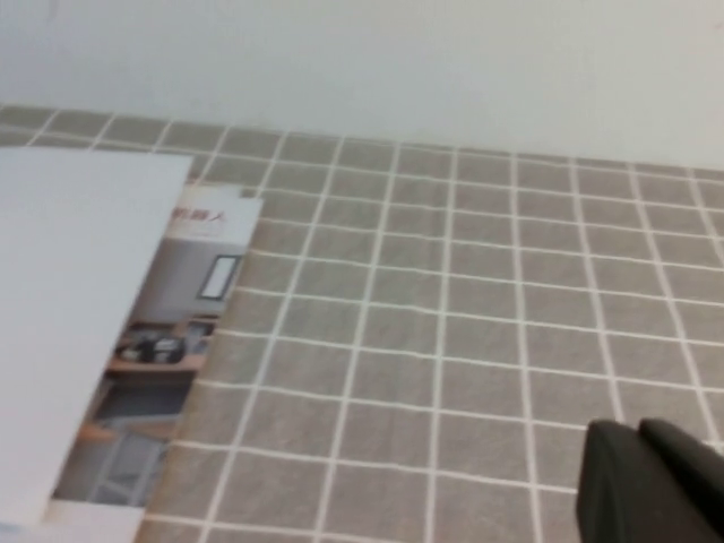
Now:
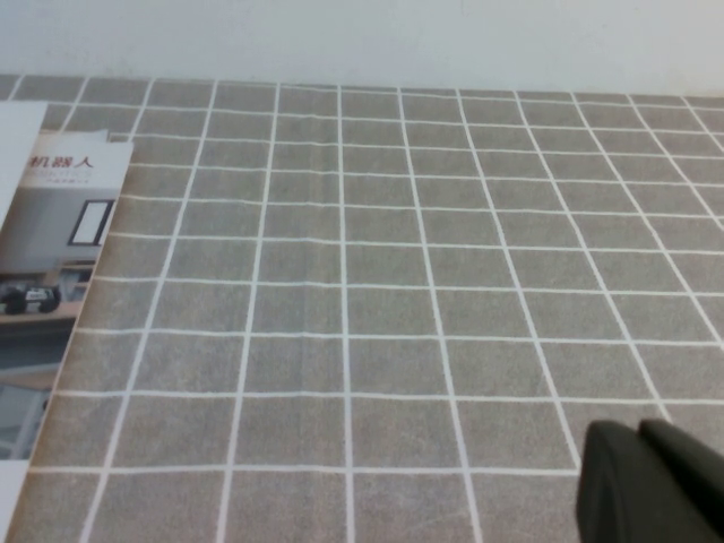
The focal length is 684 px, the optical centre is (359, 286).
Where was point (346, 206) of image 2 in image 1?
[450, 275]
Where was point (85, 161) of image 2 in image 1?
[220, 215]
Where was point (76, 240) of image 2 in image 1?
[205, 293]
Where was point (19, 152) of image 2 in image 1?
[165, 203]
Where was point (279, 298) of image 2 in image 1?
[378, 366]
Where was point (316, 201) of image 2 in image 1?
[421, 268]
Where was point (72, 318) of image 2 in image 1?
[194, 371]
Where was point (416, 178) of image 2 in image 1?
[521, 250]
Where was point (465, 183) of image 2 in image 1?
[569, 259]
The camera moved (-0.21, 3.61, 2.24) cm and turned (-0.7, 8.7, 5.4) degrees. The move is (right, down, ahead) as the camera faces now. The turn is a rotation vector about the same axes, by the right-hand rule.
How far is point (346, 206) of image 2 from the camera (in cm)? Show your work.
Same point in image 1: (450, 275)
Lens distortion: small
Corrected for the turn = (450, 275) rotated by (0.7, -8.7, -5.4) degrees = (344, 263)
Parallax in y = 263 − 206 = 57 px
Pixels from centre = 263 − 286 = -23 px
Depth = (focal length × move down − pixels from centre × move ahead) / parallax = (684 × 3.61 − (-23) × 2.24) / 57 = (2469.24 − (-51.52)) / 57 = 2520.76 / 57 = 44.2 cm
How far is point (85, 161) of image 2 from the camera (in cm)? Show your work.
Same point in image 1: (220, 215)
Lens distortion: small
Corrected for the turn = (220, 215) rotated by (0.7, -8.7, -5.4) degrees = (101, 222)
Parallax in y = 222 − 161 = 61 px
Pixels from centre = 222 − 286 = -64 px
Depth = (focal length × move down − pixels from centre × move ahead) / parallax = (684 × 3.61 − (-64) × 2.24) / 61 = (2469.24 − (-143.36)) / 61 = 2612.6 / 61 = 42.8 cm
